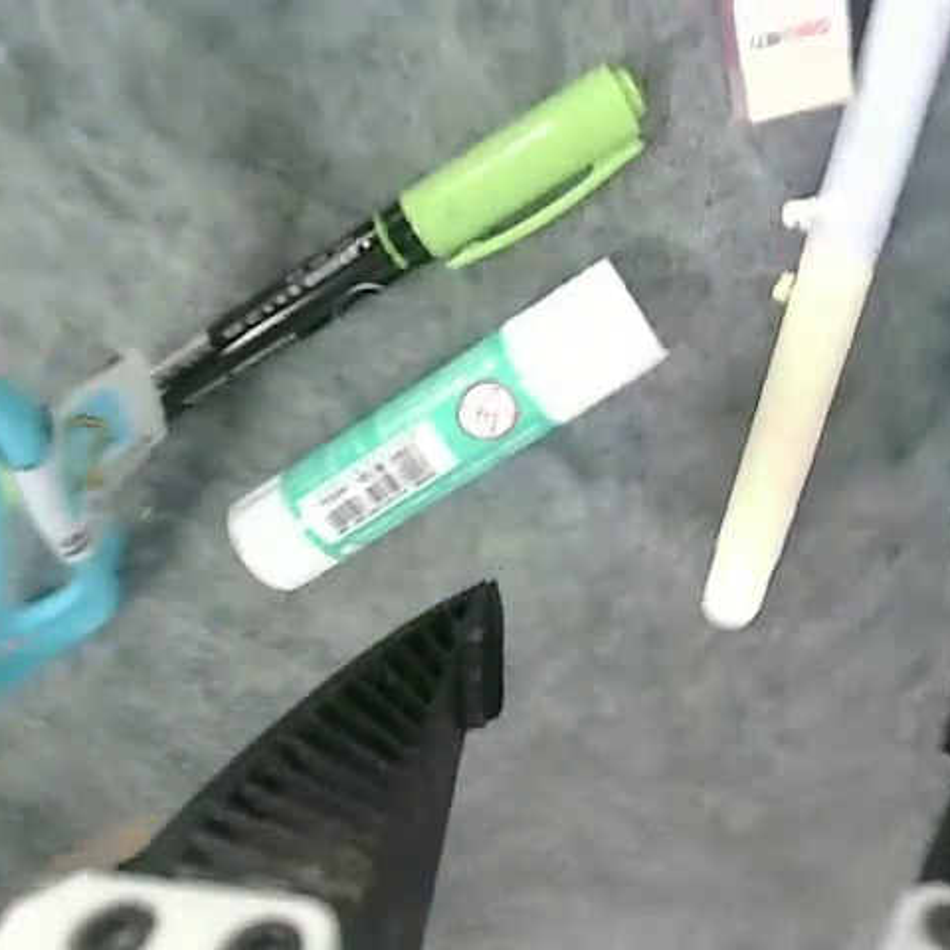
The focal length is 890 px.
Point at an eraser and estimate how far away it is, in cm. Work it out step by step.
Pixel: (790, 38)
Edge pixels: (738, 62), (852, 56)
Span in pixels = √((852 − 738)² + (62 − 56)²) = 114 px
Actual span ≈ 1.7 cm
Distance = focal length × actual span ÷ span in pixels = 890 × 1.7 ÷ 114 = 13.3 cm
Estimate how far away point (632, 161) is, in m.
0.152
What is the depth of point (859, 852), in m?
0.207
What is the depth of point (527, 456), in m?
0.172
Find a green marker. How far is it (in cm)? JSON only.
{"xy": [422, 208], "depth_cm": 14.6}
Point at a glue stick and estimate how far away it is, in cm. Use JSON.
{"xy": [448, 432], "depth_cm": 15.1}
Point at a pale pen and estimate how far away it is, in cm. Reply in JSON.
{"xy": [810, 357], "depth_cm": 15.9}
